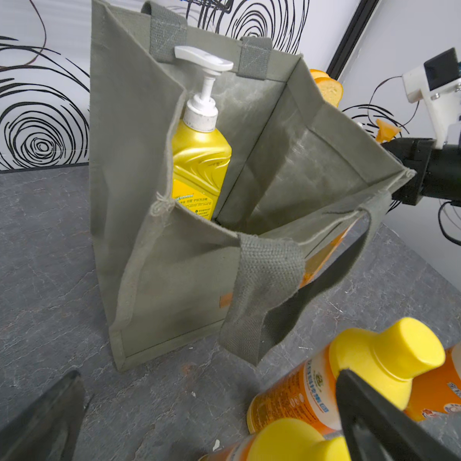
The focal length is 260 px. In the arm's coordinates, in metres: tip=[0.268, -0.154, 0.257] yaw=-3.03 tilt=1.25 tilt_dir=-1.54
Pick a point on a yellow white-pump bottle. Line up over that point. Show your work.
Yellow white-pump bottle: at (202, 151)
Going straight down, the gripper lands at: (147, 458)
Gap right in the picture ≈ 0.003 m
Gap up in the picture ≈ 0.225 m
Picture right, in the arm's axes = (cos(yaw), sin(yaw)) = (cos(-3.03), sin(-3.03)) = (-0.994, -0.111)
Picture up, in the arm's axes = (-sin(yaw), cos(yaw)) = (0.111, -0.994)
Move = gap right × picture right + gap up × picture up = 0.003 × (-0.994, -0.111) + 0.225 × (0.111, -0.994) = (0.022, -0.224) m
Goal = tip + move = (0.268, -0.154) + (0.022, -0.224) = (0.290, -0.378) m
Distance to move = √(0.022² + (-0.224)²) = 0.225 m
Lined up to begin with (within 0.02 m)? 0.225 ≥ 0.02, so no
